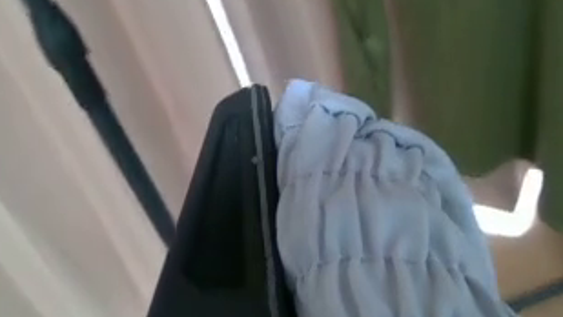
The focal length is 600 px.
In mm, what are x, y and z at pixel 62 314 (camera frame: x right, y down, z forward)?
(-392, 278, 1042)

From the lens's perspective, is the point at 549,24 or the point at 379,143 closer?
the point at 379,143

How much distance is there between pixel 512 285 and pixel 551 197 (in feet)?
1.50

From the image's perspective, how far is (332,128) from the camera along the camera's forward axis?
0.314 feet

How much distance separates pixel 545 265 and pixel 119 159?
0.85 metres

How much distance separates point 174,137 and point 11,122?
22.9 cm

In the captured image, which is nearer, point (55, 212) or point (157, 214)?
point (157, 214)

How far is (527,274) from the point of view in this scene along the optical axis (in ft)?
3.59

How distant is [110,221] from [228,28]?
1.274ft

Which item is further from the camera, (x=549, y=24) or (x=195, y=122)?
(x=195, y=122)

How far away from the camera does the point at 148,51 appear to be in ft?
2.54

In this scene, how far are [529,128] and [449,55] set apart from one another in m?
0.12

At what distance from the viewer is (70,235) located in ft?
3.04

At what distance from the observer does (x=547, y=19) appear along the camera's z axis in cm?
55.0

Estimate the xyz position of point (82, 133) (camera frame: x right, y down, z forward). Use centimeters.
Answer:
(-27.1, -3.4, 78.8)

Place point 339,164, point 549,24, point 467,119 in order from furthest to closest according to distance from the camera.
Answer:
point 467,119
point 549,24
point 339,164

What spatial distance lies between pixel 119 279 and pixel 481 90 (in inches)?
27.55

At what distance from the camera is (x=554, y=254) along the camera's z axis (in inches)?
43.48

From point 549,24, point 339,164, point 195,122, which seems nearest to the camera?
point 339,164

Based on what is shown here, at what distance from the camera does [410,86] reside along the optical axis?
2.426 feet

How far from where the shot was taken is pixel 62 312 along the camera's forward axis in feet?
3.40

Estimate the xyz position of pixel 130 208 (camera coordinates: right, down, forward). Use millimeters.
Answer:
(-232, 76, 895)

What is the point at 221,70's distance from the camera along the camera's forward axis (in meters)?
0.79
